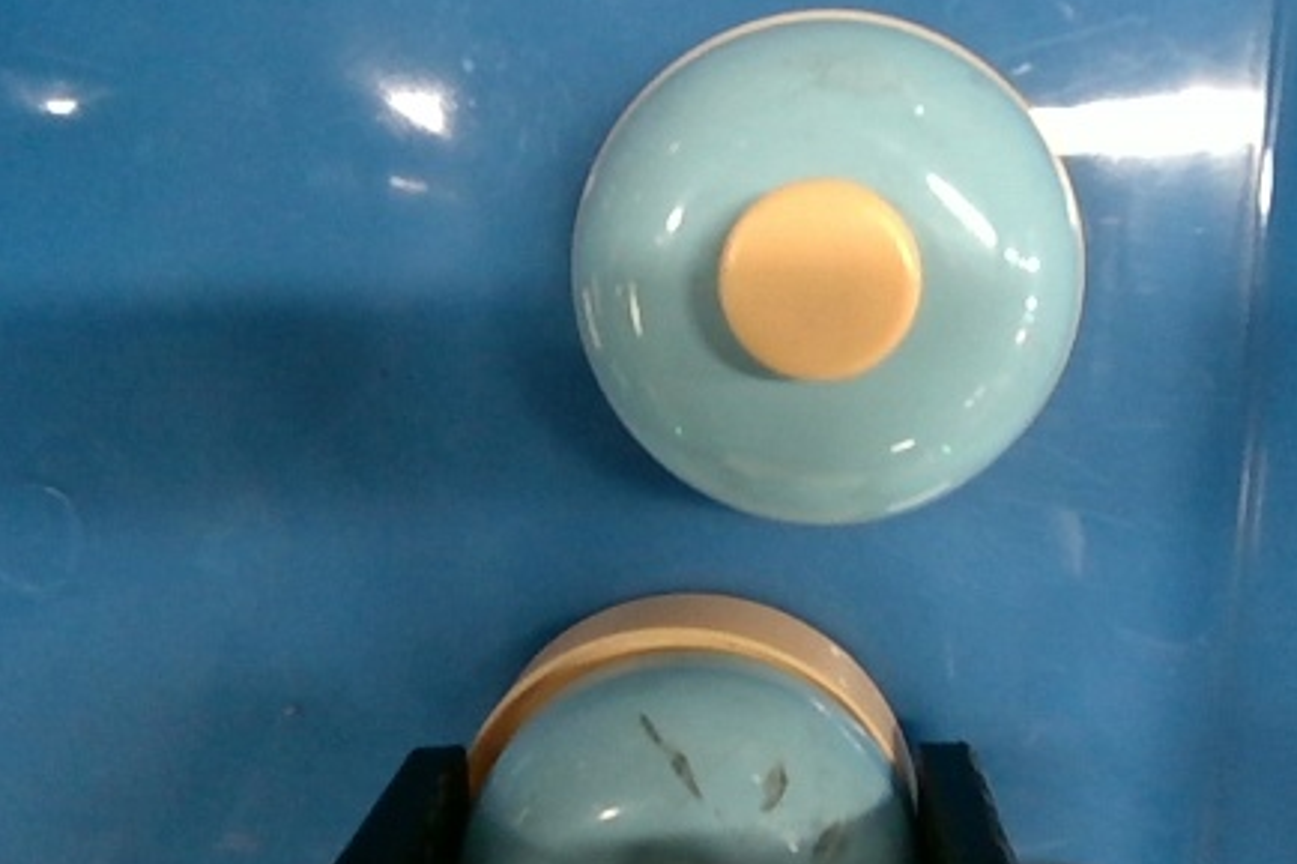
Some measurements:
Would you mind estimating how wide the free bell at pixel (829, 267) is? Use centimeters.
I'd estimate 5.7 centimeters.

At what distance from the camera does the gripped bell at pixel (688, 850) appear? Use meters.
Close to 0.126 meters.

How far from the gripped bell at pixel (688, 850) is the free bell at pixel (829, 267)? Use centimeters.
The distance is about 6.5 centimeters.

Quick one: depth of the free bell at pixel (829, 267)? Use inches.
Approximately 4.5 inches.

